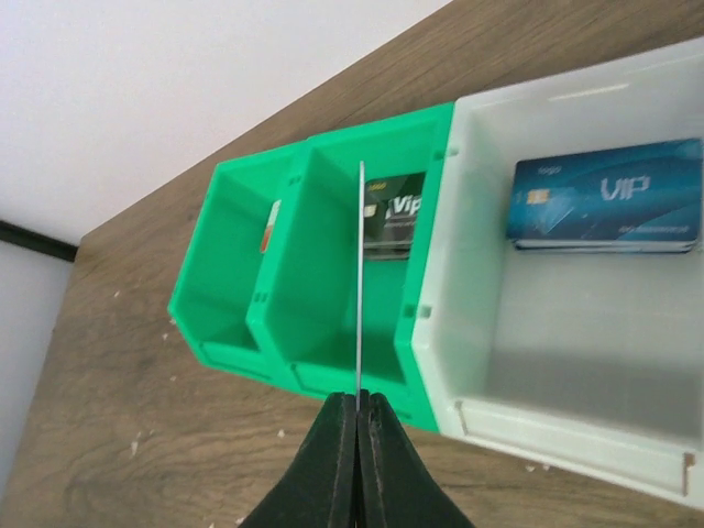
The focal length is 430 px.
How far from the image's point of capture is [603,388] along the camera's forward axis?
218 mm

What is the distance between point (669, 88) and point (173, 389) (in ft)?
1.565

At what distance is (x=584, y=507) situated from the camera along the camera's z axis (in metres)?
0.209

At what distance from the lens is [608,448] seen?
0.580ft

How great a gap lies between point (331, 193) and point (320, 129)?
156 mm

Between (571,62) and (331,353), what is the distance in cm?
26.9

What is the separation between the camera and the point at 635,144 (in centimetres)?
22.9

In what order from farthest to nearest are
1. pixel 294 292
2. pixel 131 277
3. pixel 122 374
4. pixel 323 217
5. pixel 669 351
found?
pixel 131 277 > pixel 122 374 > pixel 323 217 > pixel 294 292 > pixel 669 351

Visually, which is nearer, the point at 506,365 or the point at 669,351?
the point at 669,351

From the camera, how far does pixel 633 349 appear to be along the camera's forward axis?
215 millimetres

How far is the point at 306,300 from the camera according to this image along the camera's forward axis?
0.307 m

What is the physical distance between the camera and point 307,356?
0.306m

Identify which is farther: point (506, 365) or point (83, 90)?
point (83, 90)

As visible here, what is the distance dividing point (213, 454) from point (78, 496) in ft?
0.827

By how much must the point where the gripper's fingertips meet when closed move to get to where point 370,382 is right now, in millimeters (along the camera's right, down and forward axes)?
(11, 36, 160)

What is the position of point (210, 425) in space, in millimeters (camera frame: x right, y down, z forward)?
(-131, 151, 401)

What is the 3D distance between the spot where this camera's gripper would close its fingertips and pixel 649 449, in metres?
0.143

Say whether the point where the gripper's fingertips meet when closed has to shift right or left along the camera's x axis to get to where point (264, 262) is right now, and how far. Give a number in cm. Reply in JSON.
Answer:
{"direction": "left", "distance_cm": 6.1}

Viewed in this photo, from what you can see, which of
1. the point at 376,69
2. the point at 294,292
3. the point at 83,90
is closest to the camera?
the point at 294,292

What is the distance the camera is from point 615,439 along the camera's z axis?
0.175 m

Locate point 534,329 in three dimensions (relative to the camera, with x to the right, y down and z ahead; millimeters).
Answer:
(107, 38, 248)

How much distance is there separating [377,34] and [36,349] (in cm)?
77.9

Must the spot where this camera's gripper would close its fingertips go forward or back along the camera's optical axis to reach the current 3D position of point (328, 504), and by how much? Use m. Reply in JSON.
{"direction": "back", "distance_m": 0.041}

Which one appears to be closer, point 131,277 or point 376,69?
point 376,69

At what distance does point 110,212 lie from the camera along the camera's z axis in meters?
0.739

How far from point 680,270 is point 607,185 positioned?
0.055 metres

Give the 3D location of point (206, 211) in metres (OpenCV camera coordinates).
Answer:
(-0.128, -0.047, 0.383)
